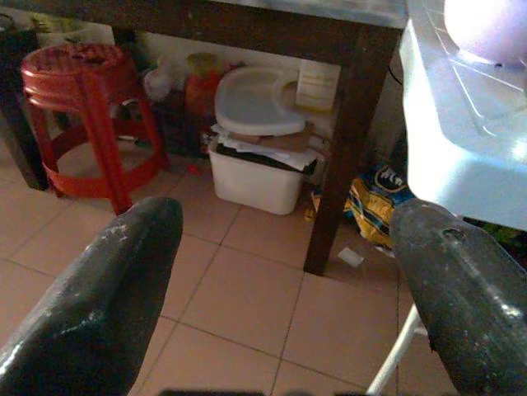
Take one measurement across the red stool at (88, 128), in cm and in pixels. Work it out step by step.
True size ≈ 34.3 cm
Edges: (38, 143), (150, 111)
Size in the image = √((150 - 38)² + (143 - 111)²) = 116 px
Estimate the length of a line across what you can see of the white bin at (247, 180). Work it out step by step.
True size ≈ 30.0 cm
Edges: (212, 165), (297, 201)
Size in the image = √((297 - 212)² + (201 - 165)²) = 92 px
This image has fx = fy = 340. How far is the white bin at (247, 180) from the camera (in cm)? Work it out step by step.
Depth = focal length · true size / size in the image = 340 · 30.0 / 92 = 110.9 cm
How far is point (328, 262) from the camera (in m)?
1.011
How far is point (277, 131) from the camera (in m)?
1.048
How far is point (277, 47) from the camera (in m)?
0.617
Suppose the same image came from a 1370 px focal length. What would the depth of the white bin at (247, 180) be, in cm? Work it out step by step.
Depth = focal length · true size / size in the image = 1370 · 30.0 / 92 = 446.7 cm
